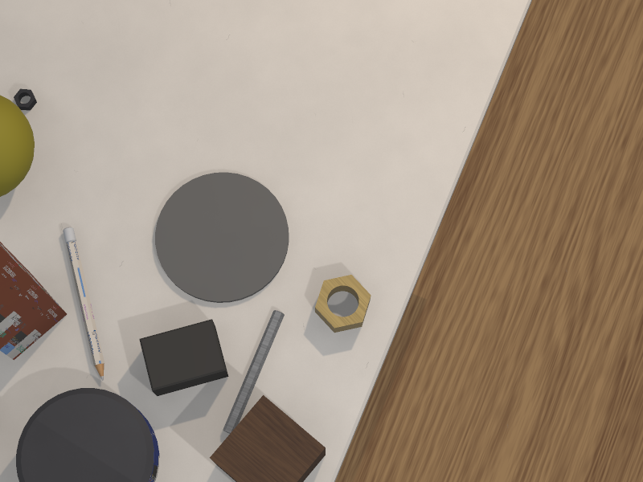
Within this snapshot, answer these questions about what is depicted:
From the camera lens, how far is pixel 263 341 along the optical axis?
0.830 metres

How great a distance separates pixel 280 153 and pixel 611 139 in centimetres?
87.3

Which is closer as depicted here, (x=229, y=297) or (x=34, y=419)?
(x=34, y=419)

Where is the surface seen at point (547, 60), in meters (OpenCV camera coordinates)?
(0.295, -0.235, 1.670)

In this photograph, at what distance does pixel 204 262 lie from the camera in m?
0.846

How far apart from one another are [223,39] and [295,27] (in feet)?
0.166

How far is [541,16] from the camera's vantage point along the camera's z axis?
1686mm

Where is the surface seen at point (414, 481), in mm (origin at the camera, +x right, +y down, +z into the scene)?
(111, 288, 1534)

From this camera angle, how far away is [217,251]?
2.783 ft

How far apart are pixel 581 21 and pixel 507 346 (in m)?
0.447

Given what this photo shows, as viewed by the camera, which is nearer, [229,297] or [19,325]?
[19,325]

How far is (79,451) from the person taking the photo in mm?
785

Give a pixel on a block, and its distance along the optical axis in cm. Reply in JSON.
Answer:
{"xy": [183, 357], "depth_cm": 80.6}

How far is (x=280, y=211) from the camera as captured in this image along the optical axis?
85.5 cm

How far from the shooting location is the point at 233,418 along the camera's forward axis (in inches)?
32.19

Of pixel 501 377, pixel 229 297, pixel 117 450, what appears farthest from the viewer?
pixel 501 377

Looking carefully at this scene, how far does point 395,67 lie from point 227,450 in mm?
292

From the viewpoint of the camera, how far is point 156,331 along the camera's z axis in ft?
2.752
